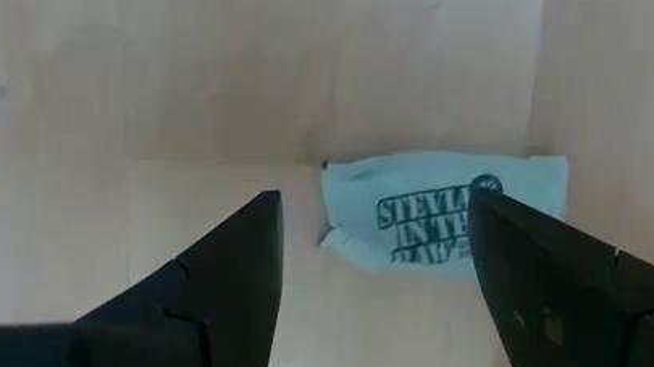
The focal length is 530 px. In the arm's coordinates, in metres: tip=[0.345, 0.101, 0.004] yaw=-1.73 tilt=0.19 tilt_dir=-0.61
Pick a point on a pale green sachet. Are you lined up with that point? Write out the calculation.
Pale green sachet: at (446, 219)
Where the gripper would land: (368, 196)
Error right in the picture: about 0.017 m
Error up in the picture: about -0.005 m
Picture right, in the arm's axes = (cos(yaw), sin(yaw)) = (cos(-1.73), sin(-1.73)) = (-0.159, -0.987)
Picture up, in the arm's axes = (-sin(yaw), cos(yaw)) = (0.987, -0.159)
Move = error right * picture right + error up * picture up = 0.017 * (-0.159, -0.987) + (-0.005) * (0.987, -0.159) = (-0.008, -0.016) m
Target = tip + move = (0.345, 0.101) + (-0.008, -0.016) = (0.337, 0.085) m
Distance to move = sqrt((-0.008)^2 + (-0.016)^2) = 0.018 m
Lined up (within 0.02 m)? 0.018 < 0.02, so yes
